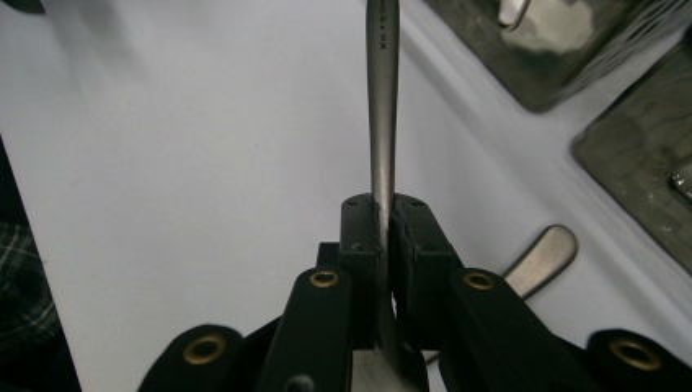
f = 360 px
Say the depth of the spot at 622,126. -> Roughly 14.5 cm.
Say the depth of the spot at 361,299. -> Roughly 7.4 cm.
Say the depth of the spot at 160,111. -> Roughly 21.2 cm.
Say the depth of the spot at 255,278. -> Roughly 17.6 cm.
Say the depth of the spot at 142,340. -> Roughly 17.3 cm.
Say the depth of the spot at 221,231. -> Roughly 18.6 cm.
